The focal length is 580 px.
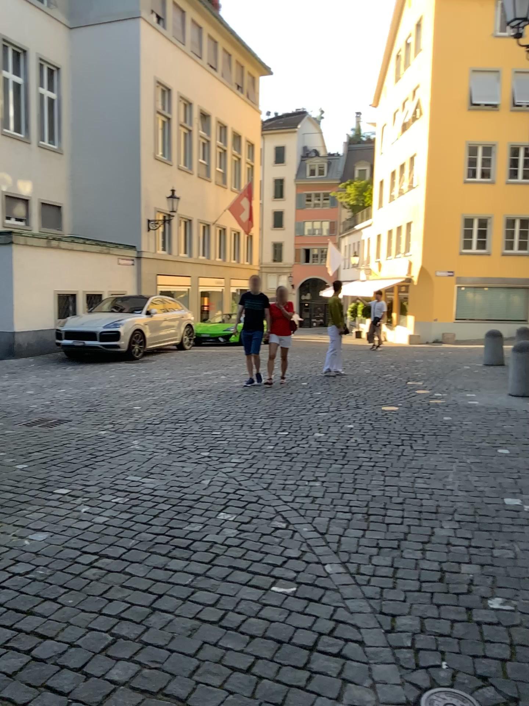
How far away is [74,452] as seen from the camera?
4.80 meters

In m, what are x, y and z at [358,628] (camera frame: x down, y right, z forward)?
(1.11, 0.37, 2.29)

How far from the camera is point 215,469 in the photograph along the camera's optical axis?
14.5 ft

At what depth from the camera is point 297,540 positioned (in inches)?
123

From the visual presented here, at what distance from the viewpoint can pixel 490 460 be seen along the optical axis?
445 centimetres

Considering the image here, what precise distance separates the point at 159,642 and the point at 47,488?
2.04m

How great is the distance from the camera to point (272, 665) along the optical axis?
2055mm

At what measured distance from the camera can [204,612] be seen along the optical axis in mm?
2361

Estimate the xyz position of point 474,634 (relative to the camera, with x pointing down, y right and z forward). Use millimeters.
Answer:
(1104, 805, 2234)

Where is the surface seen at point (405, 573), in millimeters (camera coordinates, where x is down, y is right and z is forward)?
(1068, 663, 2736)

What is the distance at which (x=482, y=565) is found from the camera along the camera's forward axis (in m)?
2.79

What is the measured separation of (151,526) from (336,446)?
2.13 m

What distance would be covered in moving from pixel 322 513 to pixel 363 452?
1362mm

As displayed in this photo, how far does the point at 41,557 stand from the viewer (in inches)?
111

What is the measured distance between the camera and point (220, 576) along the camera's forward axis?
2.68 m

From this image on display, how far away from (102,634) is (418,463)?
289cm
